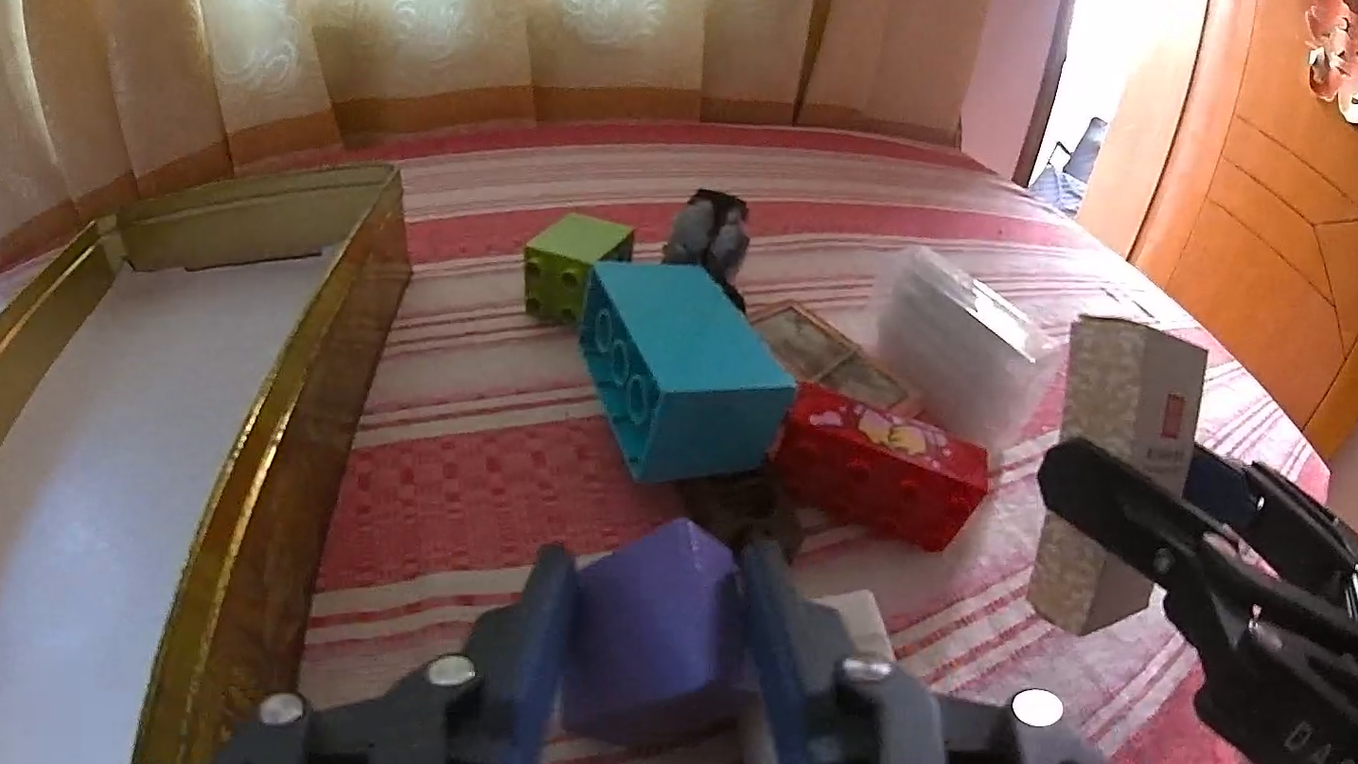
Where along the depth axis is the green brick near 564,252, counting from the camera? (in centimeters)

Roughly 21.1 centimeters from the viewpoint.

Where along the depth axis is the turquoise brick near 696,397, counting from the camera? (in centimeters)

Roughly 13.7 centimeters from the viewpoint.

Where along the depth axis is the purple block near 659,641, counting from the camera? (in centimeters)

Roughly 9.8 centimeters from the viewpoint.

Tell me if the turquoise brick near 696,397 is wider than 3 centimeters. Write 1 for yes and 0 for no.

1

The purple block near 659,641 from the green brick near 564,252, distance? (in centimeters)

It's about 15.6 centimeters.

